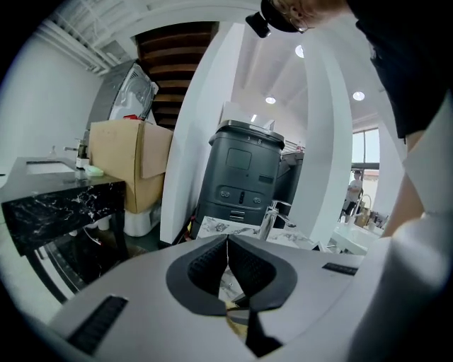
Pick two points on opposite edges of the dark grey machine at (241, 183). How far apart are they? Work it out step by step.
Real span ≈ 51.8 cm
Edge pixels: (204, 176), (274, 190)
Span in the image = √((274 - 204)² + (190 - 176)²) = 71 px
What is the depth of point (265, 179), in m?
0.719
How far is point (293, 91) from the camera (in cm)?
380.2
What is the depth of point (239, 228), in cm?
38.7
